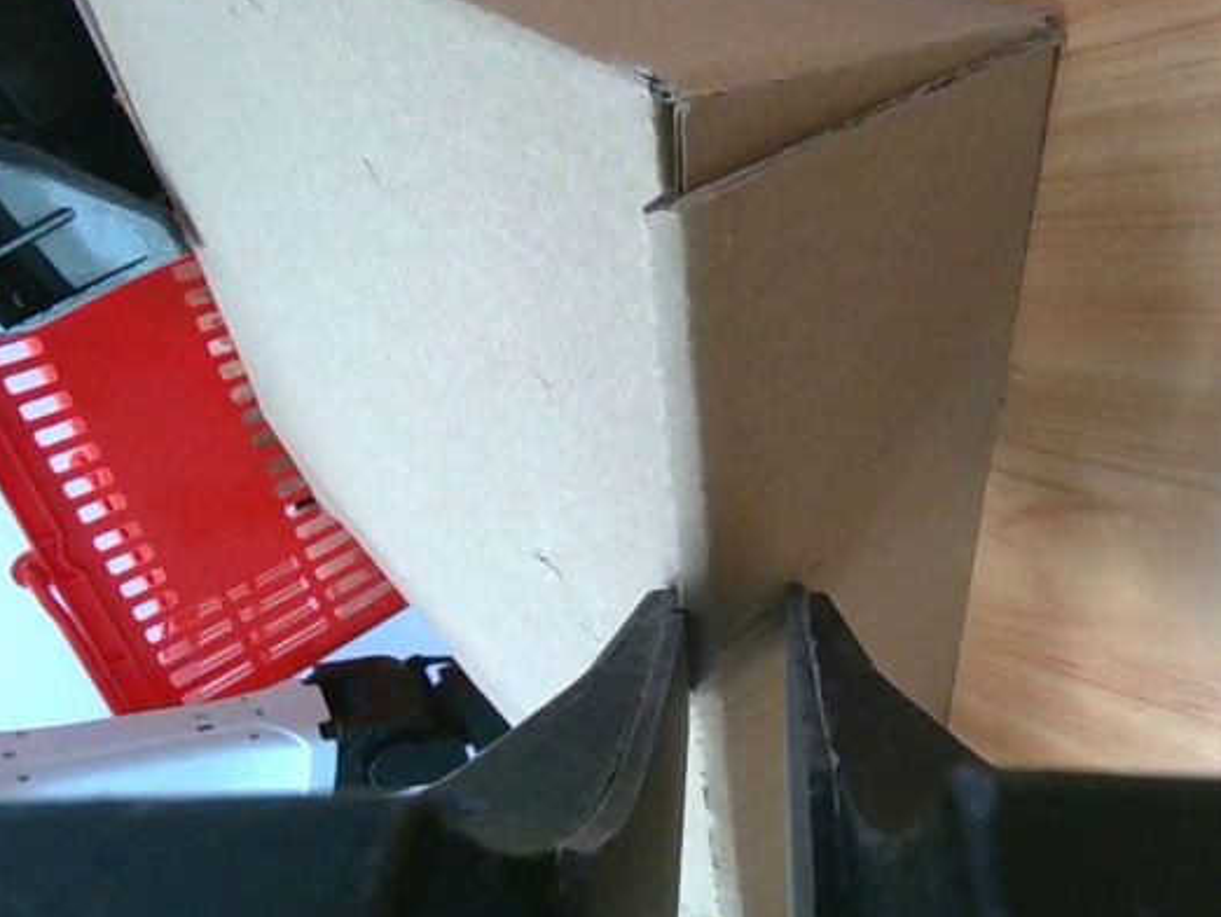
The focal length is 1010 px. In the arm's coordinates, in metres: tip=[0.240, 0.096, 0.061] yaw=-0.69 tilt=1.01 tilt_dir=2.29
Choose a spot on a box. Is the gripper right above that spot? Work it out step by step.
Box: pixel (597, 174)
Where the gripper would land: (965, 476)
Error right in the picture ~ -0.003 m
Error up in the picture ~ 0.069 m
Picture right, in the arm's axes = (cos(yaw), sin(yaw)) = (cos(-0.69), sin(-0.69)) = (0.771, -0.637)
Picture up, in the arm's axes = (-sin(yaw), cos(yaw)) = (0.637, 0.771)
Move = error right * picture right + error up * picture up = -0.003 * (0.771, -0.637) + 0.069 * (0.637, 0.771) = (0.042, 0.055) m
New position = tip + move = (0.240, 0.096) + (0.042, 0.055) = (0.282, 0.151) m
Length of the move = sqrt(0.042**2 + 0.055**2) = 0.069 m
Lined up (within 0.02 m)? 0.069 >= 0.02, so no
